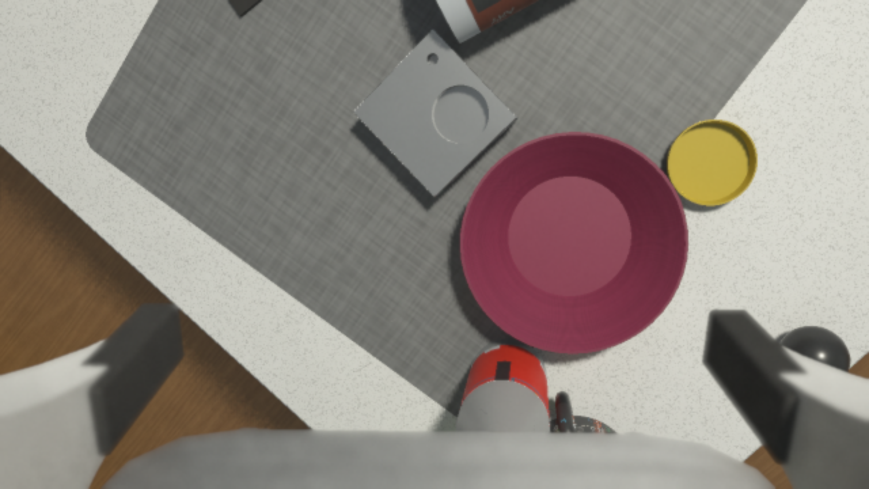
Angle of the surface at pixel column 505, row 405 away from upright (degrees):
27
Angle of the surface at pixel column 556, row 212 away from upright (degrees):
90
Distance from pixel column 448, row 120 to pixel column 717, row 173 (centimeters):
18
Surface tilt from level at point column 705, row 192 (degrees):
0
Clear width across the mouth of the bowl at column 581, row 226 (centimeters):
14
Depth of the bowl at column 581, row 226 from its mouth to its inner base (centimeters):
4
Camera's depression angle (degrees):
78
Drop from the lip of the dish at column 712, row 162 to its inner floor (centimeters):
1
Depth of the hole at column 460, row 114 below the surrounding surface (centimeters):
1
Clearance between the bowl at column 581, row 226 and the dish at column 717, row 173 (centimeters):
2
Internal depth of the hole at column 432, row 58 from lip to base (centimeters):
1
